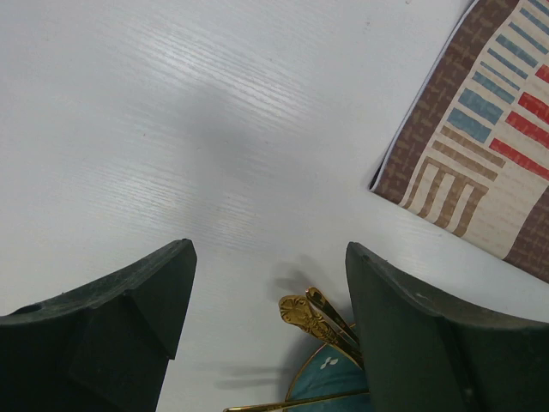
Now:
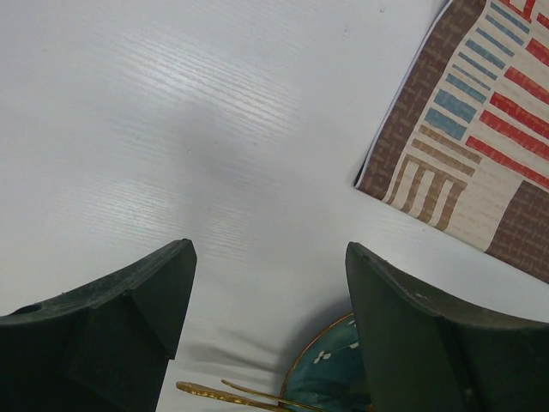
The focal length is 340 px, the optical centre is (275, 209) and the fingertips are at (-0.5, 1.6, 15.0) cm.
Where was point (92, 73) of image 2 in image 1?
[96, 65]
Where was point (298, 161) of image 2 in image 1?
[312, 162]
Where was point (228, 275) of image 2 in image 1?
[235, 277]
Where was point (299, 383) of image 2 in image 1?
[306, 389]
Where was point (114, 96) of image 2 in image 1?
[120, 90]
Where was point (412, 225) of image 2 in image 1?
[428, 230]
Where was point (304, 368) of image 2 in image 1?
[311, 373]
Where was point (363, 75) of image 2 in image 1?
[384, 71]
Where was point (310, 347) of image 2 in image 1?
[318, 352]
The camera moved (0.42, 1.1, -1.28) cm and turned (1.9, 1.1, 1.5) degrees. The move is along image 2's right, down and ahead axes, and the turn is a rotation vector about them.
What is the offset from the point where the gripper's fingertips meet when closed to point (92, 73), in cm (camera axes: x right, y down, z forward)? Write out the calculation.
Match in image 1: (96, 65)
Lens distortion: small
Corrected for the turn = (96, 65) rotated by (-1.9, -1.1, -1.5) degrees = (86, 81)
Parallax in y = 81 − 73 = 8 px, too small to triangulate
Depth by eye ≈ 23.7 cm
Right of the camera = (x − centre x) × depth ÷ focal length = (92 − 275) × 23.7 ÷ 340 = -12.8 cm
Down from the camera = (y − centre y) × depth ÷ focal length = (73 − 209) × 23.7 ÷ 340 = -9.5 cm
From the fingertips = (right, down, depth) − fingertips = (-12.8, -9.5, 23.7) − (-0.5, 1.6, 15.0) = (-12.3, -11.1, 8.7) cm
Would the fingertips close on that exact spot? no
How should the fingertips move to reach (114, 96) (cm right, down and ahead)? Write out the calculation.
Match in image 1: (120, 90)
Lens distortion: small
Corrected for the turn = (120, 90) rotated by (-1.9, -1.1, -1.5) degrees = (111, 106)
Parallax in y = 106 − 96 = 10 px
Pixels from centre = 106 − 209 = -103 px
Depth = (focal length × move down − pixels from centre × move ahead) ÷ parallax = (340 × 1.1 − (-103) × (-1.28)) ÷ 10 = (374 − 131.84) ÷ 10 = 242.16 ÷ 10 = 24.2 cm
Right of the camera = (x − centre x) × depth ÷ focal length = (114 − 275) × 24.2 ÷ 340 = -11.5 cm
Down from the camera = (y − centre y) × depth ÷ focal length = (96 − 209) × 24.2 ÷ 340 = -8.0 cm
From the fingertips = (right, down, depth) − fingertips = (-11.5, -8.0, 24.2) − (-0.5, 1.6, 15.0) = (-11.0, -9.6, 9.2) cm
Would the fingertips close on that exact spot? no
